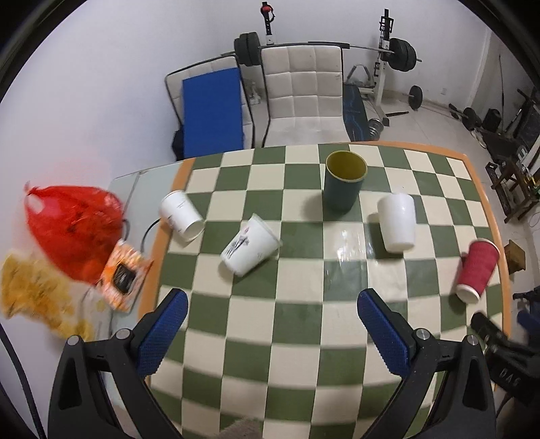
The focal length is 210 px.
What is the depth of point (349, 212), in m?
0.385
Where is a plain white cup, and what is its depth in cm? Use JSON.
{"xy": [397, 223], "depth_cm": 29.8}
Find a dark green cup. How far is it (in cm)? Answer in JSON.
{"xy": [344, 181], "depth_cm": 29.8}
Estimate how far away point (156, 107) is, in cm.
75.5
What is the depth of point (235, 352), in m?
0.302
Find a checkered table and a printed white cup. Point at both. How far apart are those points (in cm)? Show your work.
Checkered table: pixel (297, 341), depth ≈ 29.9 cm
Printed white cup: pixel (250, 248), depth ≈ 32.1 cm
Offset across the image ≈ 16.8 cm
Depth offset = 32.1 − 29.9 = 2.2 cm
Straight-line distance = √(offset across the image² + depth offset²) = √(16.8² + 2.2²) = 16.9 cm
